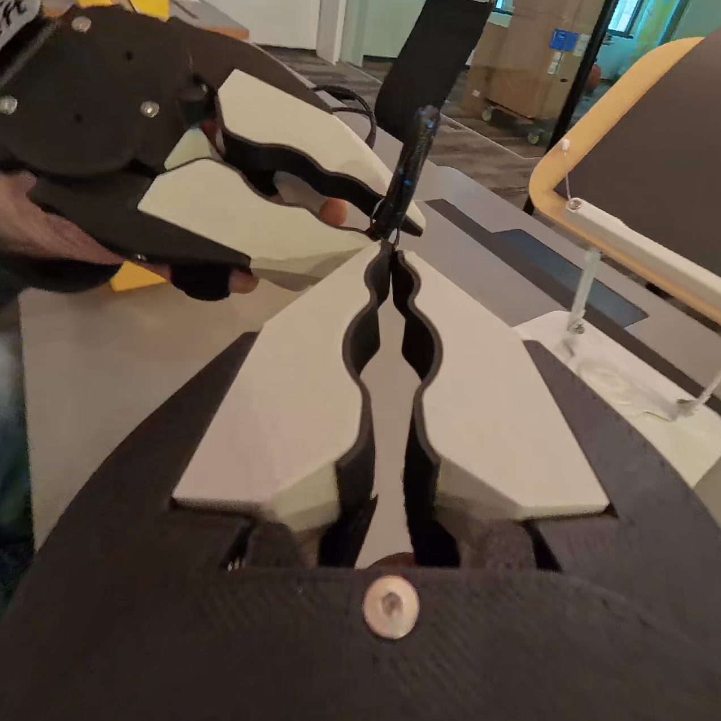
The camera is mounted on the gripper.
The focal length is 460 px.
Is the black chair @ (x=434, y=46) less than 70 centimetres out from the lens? Nope.
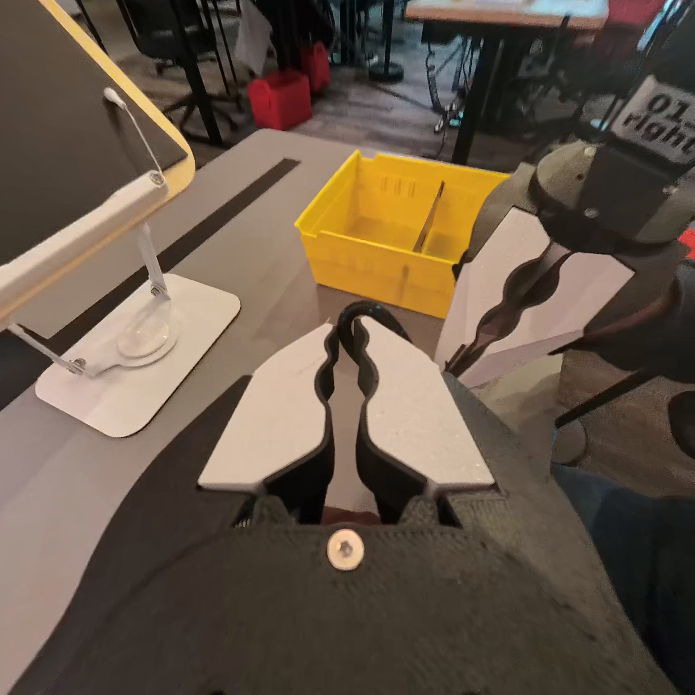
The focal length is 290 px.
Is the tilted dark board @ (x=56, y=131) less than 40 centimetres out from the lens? Yep.
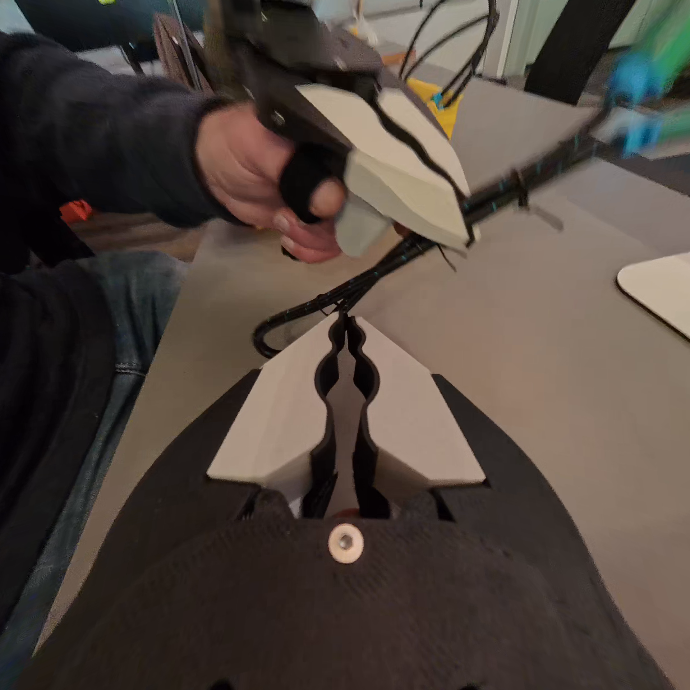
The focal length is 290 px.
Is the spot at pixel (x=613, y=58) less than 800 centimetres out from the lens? Yep.
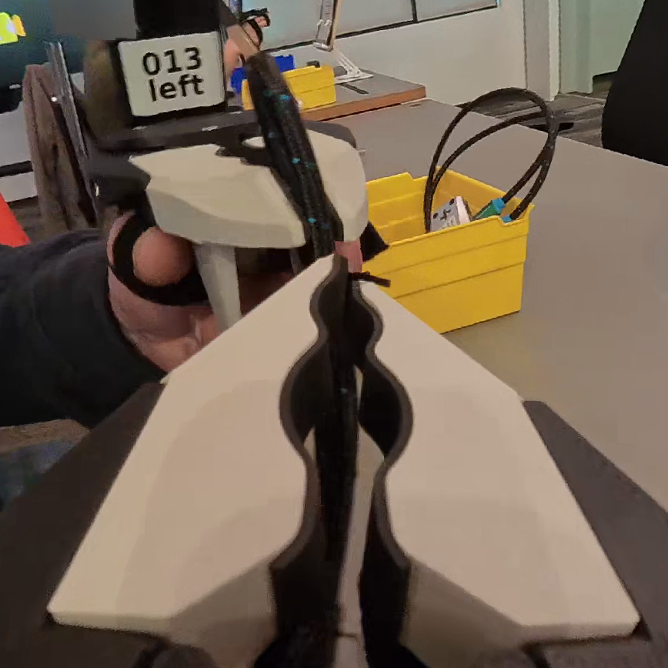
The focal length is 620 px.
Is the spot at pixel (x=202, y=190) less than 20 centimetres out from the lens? Yep.
